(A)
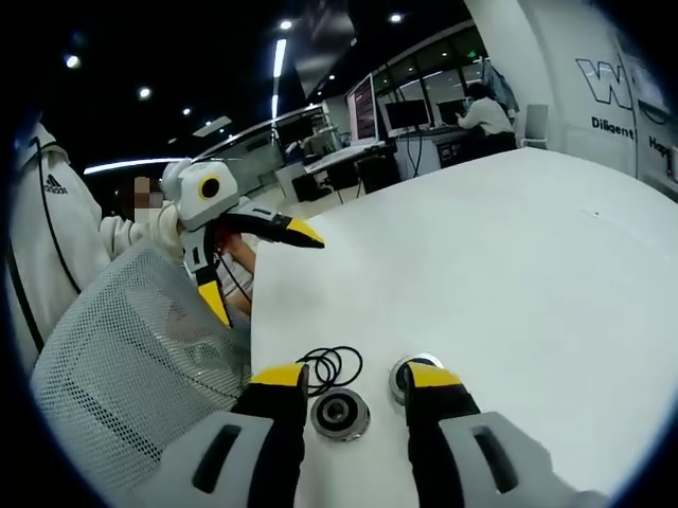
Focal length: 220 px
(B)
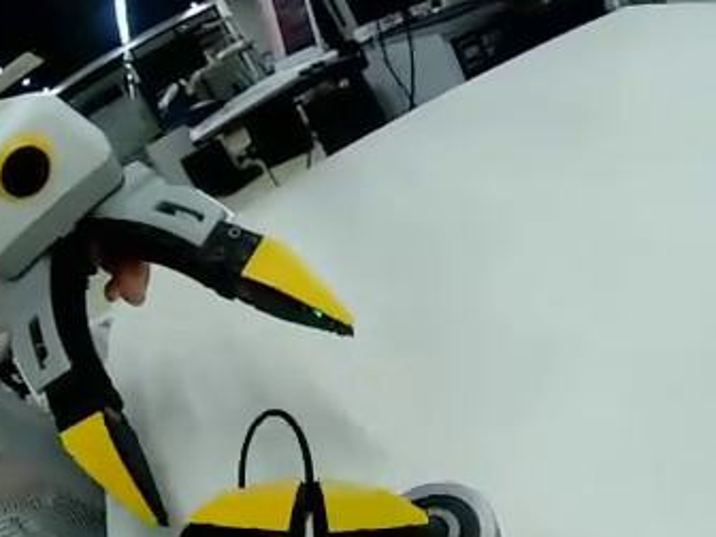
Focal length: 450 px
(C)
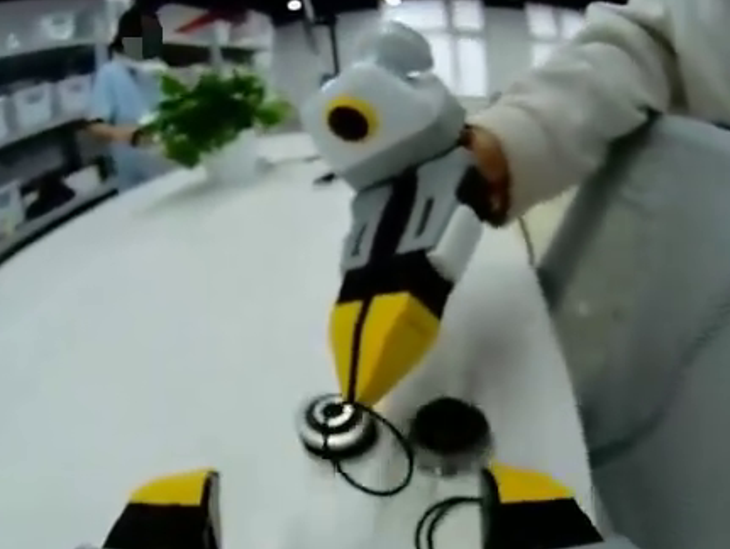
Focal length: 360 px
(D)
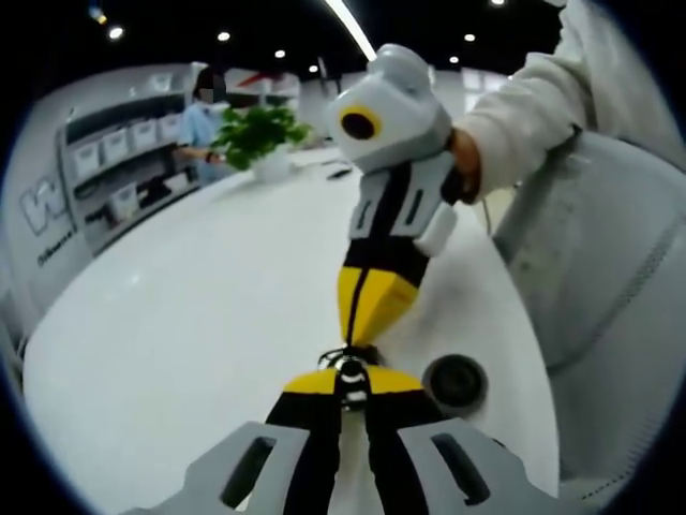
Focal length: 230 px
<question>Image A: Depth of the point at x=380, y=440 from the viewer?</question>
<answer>The camera is 121 millimeters from the point at x=380, y=440.</answer>
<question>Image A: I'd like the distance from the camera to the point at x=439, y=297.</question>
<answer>Maybe 221 millimeters.</answer>
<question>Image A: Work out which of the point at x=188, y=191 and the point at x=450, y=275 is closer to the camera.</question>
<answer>The point at x=188, y=191, I think.</answer>
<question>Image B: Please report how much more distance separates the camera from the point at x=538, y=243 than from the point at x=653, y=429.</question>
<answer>About 122 millimeters further away.</answer>
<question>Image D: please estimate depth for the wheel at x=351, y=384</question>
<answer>The wheel at x=351, y=384 sits about 116 millimeters away.</answer>
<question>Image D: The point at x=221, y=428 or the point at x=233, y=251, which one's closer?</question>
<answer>The point at x=221, y=428 is nearer.</answer>
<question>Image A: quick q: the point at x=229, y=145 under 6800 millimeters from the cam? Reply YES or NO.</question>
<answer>YES</answer>
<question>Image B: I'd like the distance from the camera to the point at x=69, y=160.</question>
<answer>153 millimeters, roughly.</answer>
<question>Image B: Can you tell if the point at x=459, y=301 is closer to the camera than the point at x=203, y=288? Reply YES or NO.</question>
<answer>YES</answer>
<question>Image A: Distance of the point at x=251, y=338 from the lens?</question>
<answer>Roughly 256 millimeters from the viewpoint.</answer>
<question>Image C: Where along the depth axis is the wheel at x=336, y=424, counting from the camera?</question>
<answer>175 millimeters, roughly.</answer>
